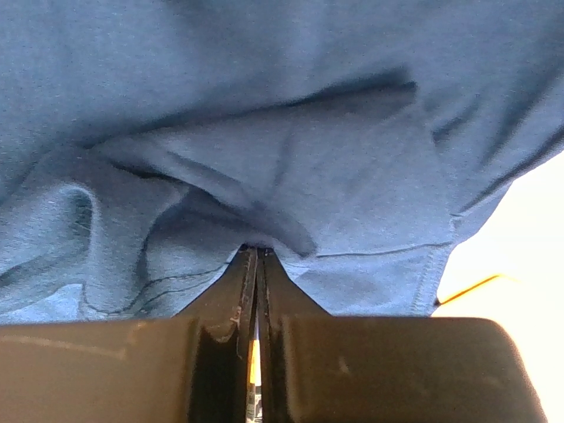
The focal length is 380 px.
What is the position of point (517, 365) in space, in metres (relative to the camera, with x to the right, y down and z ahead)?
(0.020, 0.013, 0.033)

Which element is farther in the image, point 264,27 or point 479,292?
point 479,292

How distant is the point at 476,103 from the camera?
0.131 m

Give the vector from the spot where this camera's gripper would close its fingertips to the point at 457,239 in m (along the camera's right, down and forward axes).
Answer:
(0.096, -0.003, 0.043)

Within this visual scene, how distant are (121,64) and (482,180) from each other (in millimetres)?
134

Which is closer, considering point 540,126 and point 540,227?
point 540,126

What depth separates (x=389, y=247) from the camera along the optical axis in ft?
0.569

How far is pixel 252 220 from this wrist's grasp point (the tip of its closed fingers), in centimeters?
1.6

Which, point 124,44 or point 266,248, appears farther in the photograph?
point 266,248

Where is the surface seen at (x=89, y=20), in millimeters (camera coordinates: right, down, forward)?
(-46, -46, 87)

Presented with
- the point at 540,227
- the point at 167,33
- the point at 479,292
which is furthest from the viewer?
the point at 479,292

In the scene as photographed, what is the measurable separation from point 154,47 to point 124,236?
51mm

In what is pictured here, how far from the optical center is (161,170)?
0.373 ft

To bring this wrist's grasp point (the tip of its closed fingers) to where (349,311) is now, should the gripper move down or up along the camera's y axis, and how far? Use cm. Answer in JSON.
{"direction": "down", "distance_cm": 3.8}

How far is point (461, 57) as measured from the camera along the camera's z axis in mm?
117

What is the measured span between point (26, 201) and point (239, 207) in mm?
65

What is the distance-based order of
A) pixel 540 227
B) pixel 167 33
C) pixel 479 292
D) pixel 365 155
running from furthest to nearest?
pixel 479 292 > pixel 540 227 > pixel 365 155 > pixel 167 33

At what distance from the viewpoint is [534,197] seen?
0.195 meters

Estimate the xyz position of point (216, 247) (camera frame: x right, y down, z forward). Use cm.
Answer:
(-2.3, 1.2, 13.0)

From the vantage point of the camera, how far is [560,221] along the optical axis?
0.721ft

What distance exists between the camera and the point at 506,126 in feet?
0.448

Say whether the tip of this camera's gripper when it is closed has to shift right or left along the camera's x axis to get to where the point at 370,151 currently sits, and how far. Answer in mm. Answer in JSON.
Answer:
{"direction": "right", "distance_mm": 39}

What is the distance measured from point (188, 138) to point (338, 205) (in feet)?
0.206

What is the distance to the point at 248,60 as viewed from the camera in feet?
0.336

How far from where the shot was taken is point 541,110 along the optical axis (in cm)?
12.8

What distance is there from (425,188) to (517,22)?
5.9 cm

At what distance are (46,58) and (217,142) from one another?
0.049 m
